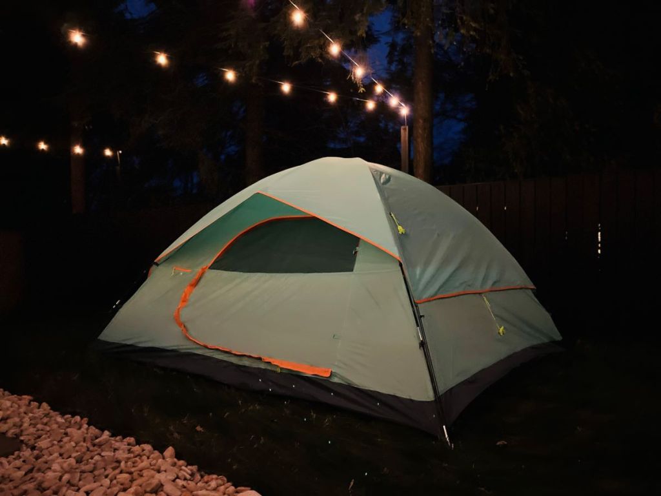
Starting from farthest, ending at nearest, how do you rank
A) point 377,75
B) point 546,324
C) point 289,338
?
1. point 377,75
2. point 546,324
3. point 289,338

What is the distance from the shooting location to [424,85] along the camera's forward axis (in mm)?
6539

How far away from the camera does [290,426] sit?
9.52ft

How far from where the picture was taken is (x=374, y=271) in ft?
10.6

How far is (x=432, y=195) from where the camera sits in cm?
398

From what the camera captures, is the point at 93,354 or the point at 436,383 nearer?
the point at 436,383

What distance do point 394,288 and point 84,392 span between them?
7.50 ft

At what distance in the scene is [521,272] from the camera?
408 centimetres

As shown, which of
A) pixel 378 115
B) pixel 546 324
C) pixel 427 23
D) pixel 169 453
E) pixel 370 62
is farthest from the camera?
pixel 378 115

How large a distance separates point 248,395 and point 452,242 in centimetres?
181

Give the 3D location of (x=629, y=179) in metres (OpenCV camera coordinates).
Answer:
(2.93, -0.67, 4.81)

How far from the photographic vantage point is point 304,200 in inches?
136

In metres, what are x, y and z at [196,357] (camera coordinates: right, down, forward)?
(-1.02, 0.83, 3.72)

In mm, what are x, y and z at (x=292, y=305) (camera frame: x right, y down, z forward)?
(-269, 401, 3438)

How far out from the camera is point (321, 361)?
3.15 m

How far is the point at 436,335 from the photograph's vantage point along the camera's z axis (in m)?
3.00

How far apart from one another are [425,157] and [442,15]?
174 cm

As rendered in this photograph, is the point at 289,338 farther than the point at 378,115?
No

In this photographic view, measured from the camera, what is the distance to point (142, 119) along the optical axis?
28.9 ft

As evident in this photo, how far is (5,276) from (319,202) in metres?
5.33

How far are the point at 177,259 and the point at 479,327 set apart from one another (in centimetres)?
252

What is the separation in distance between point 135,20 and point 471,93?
6366 millimetres

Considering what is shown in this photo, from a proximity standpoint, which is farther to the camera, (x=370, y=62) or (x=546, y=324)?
(x=370, y=62)
